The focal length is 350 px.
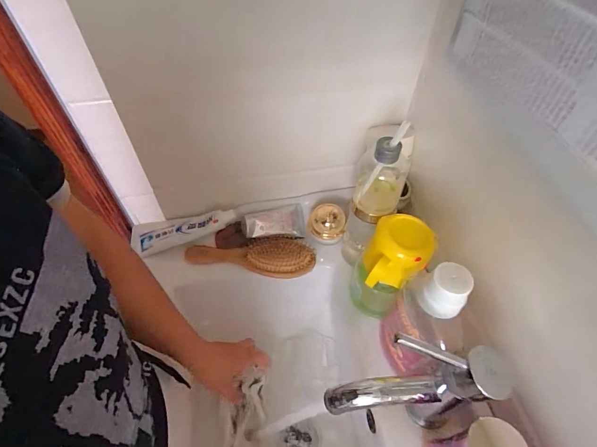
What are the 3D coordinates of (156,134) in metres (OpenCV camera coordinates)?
(-0.207, -0.129, 0.499)

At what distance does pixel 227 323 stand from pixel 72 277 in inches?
16.51

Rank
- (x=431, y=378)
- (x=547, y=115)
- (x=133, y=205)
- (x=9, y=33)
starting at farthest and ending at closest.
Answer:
(x=133, y=205) → (x=9, y=33) → (x=431, y=378) → (x=547, y=115)

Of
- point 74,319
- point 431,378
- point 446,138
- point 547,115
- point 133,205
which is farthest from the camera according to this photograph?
point 133,205

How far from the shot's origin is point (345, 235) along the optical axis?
0.60 m

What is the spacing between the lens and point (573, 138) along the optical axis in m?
0.15

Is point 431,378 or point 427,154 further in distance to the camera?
point 427,154

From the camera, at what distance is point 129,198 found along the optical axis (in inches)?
38.88

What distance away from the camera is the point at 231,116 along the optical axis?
1.662 ft

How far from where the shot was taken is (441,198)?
1.739ft

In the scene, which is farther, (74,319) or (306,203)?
(306,203)

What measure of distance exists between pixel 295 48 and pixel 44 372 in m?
0.42

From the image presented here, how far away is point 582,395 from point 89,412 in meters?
0.43

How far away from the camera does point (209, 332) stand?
605mm

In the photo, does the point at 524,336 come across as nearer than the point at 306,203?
Yes

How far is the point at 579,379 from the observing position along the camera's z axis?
36.1 cm

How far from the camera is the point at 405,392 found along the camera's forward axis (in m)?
0.38

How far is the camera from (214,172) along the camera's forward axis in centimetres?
56.4

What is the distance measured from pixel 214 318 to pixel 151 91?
1.236ft

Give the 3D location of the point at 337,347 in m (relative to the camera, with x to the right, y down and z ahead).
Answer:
(0.066, 0.217, 0.624)

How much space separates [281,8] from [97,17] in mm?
204

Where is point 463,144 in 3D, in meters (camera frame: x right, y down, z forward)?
(0.224, -0.108, 0.500)

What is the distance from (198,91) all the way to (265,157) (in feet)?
0.50
